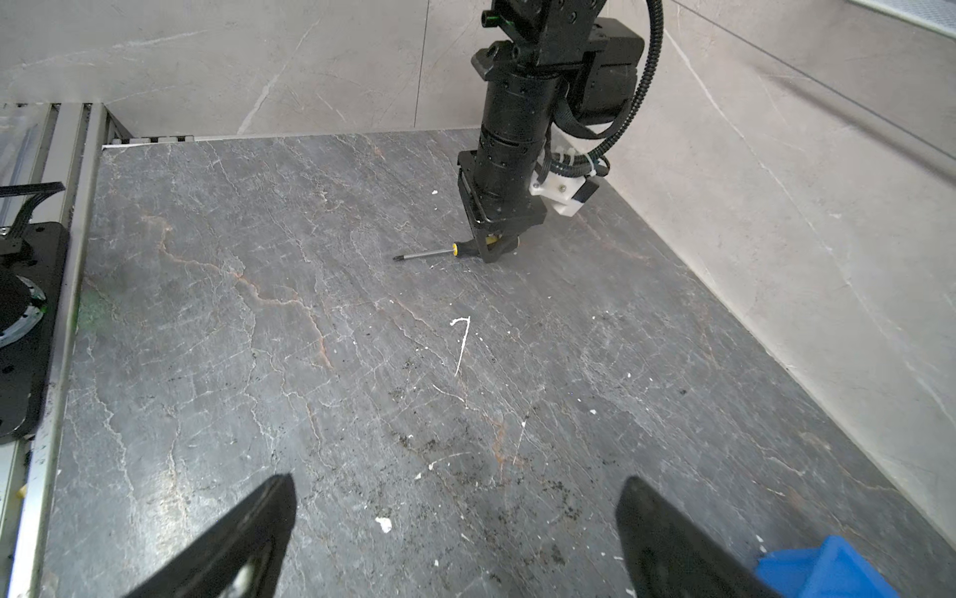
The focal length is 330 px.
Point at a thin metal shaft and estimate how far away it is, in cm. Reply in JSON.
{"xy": [439, 252], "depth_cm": 40.3}
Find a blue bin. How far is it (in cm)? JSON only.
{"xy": [824, 571], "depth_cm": 23.3}
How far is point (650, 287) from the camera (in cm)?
45.3
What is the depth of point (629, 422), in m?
0.33
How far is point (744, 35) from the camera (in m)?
0.42
